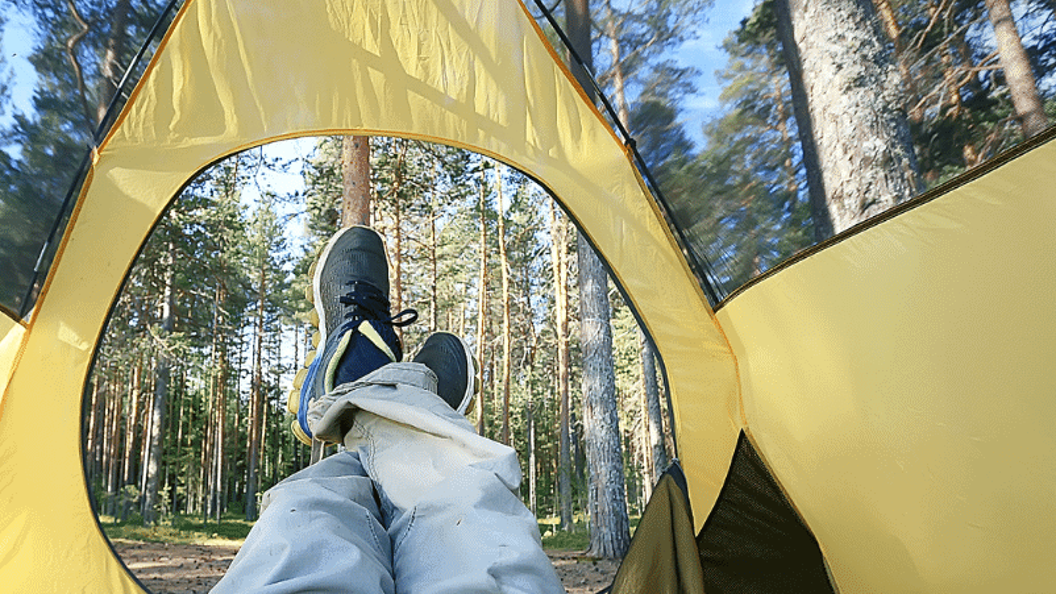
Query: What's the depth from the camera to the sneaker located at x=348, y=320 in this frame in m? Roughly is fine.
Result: 1.18
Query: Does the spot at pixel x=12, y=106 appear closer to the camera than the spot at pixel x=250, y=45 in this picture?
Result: Yep
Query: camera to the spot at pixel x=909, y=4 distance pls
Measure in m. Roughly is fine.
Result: 0.90
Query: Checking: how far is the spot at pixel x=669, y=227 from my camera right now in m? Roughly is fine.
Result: 1.19
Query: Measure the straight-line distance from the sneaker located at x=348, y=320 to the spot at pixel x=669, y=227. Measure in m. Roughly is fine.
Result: 0.40
